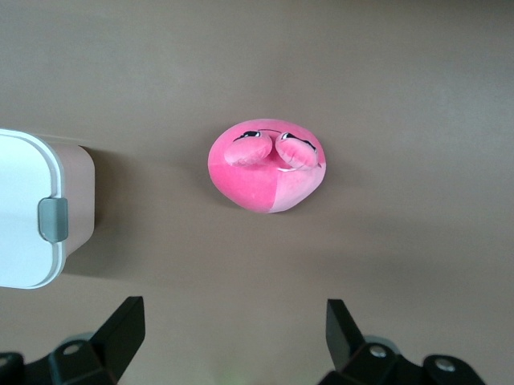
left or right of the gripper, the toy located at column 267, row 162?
Right

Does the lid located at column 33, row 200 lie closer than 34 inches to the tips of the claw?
Yes

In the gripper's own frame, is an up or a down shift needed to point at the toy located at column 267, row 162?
Up

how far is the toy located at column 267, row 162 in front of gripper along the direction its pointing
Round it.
0.26 meters

